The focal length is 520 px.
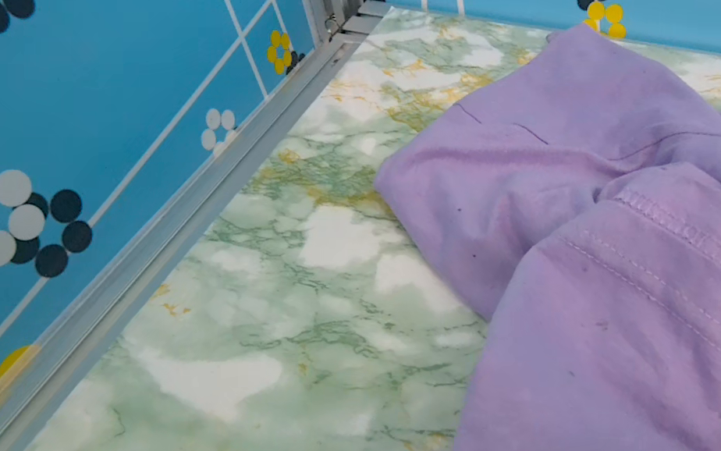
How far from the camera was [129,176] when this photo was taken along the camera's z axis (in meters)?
0.383

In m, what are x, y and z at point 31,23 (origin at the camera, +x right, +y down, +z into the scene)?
(-0.153, -0.090, 0.321)

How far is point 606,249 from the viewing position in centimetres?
17.0

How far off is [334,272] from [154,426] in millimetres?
98

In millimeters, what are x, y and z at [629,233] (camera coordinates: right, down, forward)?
(94, 2, 167)

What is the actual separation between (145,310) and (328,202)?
10.2 cm

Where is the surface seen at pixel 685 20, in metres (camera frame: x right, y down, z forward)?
(0.260, -0.157, 0.383)

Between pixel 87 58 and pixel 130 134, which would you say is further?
pixel 130 134

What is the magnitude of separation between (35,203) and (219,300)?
0.399 ft

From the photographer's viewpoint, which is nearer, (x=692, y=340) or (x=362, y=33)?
(x=692, y=340)

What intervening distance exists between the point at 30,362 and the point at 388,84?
0.830 ft

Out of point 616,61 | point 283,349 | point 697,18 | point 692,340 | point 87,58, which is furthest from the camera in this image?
point 697,18

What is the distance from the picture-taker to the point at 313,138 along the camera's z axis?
358mm

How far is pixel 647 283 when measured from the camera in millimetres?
158

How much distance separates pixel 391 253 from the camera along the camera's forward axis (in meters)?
0.281

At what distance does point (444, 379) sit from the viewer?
22.5 cm

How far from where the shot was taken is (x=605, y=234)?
0.172m

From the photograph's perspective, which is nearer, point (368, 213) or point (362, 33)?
point (368, 213)

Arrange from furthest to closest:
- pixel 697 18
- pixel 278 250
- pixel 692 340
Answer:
pixel 697 18
pixel 278 250
pixel 692 340

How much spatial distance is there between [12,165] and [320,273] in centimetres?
16.3

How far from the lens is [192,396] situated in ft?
0.810

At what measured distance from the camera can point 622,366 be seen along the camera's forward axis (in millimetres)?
150

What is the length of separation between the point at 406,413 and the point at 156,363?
11.6 cm
